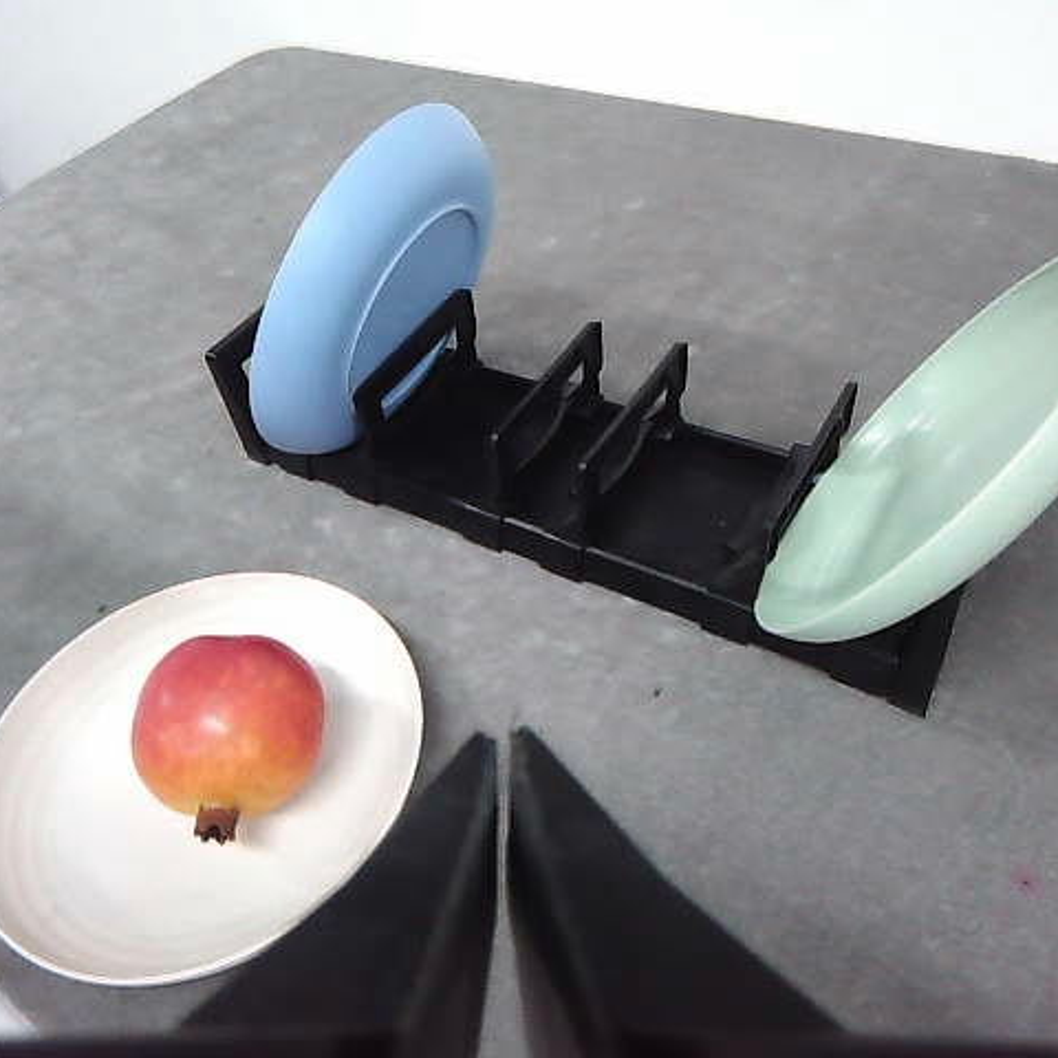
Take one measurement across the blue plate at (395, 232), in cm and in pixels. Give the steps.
True span ≈ 18.4 cm
Edge pixels: (256, 422), (477, 133)
Span in the image = √((477 - 256)² + (422 - 133)²) = 364 px
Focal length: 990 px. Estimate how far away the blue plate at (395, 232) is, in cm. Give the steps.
Distance from the camera = focal length · true span / span in the image = 990 · 18.4 / 364 = 50.0 cm
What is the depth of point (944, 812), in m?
0.401
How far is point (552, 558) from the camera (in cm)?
50.8
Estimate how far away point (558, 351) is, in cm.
64.0
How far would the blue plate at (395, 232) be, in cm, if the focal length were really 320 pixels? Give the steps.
Distance from the camera = focal length · true span / span in the image = 320 · 18.4 / 364 = 16.2 cm
